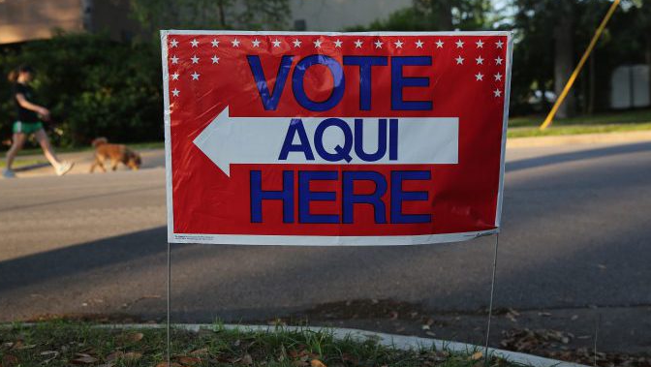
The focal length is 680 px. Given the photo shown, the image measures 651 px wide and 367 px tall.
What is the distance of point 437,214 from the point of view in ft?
11.6

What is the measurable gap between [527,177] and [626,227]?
3.23 metres

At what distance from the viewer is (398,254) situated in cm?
639

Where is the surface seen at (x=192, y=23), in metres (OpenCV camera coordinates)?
(-3.94, -4.73, 20.14)

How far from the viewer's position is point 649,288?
527 centimetres

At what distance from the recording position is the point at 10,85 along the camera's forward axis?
22523mm

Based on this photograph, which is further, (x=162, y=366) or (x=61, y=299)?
(x=61, y=299)

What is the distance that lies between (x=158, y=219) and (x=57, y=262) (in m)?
1.85

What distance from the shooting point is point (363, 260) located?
618 centimetres

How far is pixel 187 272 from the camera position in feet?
19.5

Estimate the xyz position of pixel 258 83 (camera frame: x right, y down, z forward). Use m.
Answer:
(-0.35, -0.51, 3.49)

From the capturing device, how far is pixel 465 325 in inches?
182

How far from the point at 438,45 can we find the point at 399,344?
5.47ft

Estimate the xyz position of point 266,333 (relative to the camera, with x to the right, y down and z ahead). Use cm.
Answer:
(-34, 86, 389)

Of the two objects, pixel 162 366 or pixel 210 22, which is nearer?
pixel 162 366

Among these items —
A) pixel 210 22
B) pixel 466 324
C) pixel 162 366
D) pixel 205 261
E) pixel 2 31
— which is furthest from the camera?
pixel 2 31

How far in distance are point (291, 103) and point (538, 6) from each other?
23.9 metres

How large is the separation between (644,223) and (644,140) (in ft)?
31.9

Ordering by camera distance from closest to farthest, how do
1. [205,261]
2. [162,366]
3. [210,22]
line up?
[162,366], [205,261], [210,22]

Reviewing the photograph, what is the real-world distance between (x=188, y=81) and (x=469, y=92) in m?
1.44

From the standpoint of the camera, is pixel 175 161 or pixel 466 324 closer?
pixel 175 161

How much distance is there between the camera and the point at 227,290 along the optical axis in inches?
213

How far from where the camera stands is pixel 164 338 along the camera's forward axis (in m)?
3.87
